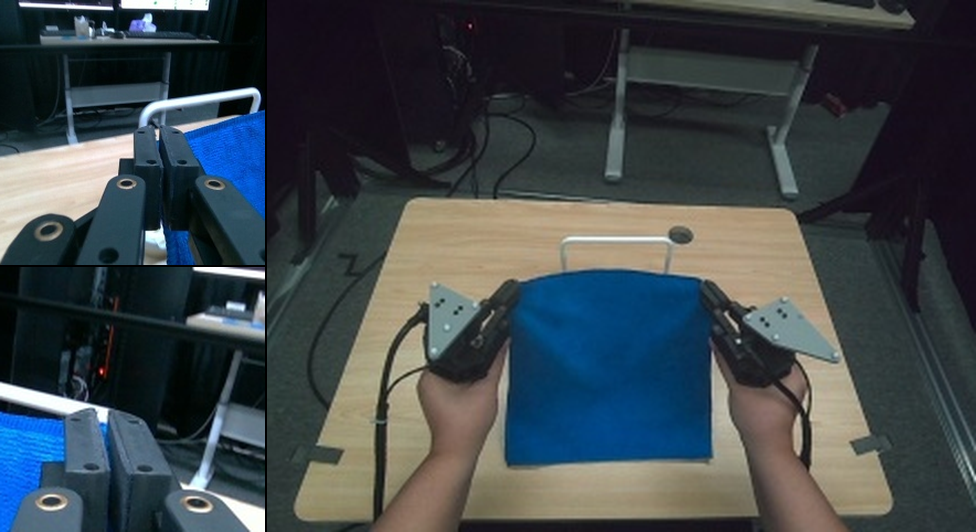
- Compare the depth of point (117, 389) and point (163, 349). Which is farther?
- point (117, 389)
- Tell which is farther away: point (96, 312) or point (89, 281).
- point (89, 281)
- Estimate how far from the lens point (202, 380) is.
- 6.7 ft
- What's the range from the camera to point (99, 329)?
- 6.9 ft
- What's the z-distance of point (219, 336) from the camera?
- 3.5 ft
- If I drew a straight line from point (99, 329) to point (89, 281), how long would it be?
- 0.8 ft
